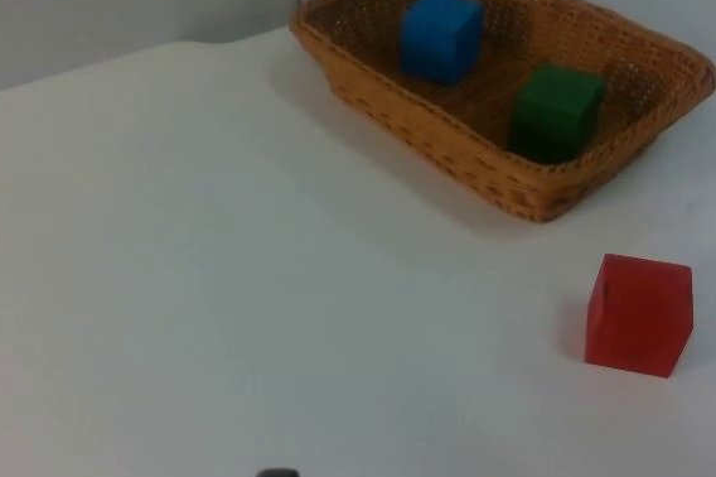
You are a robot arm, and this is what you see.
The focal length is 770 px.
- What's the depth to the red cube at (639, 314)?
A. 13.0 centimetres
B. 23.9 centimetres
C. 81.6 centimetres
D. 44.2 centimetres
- D. 44.2 centimetres
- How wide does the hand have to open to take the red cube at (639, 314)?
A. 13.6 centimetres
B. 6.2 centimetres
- B. 6.2 centimetres
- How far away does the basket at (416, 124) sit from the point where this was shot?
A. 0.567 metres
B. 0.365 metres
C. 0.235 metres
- A. 0.567 metres
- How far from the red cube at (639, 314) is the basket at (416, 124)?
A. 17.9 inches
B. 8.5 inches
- B. 8.5 inches
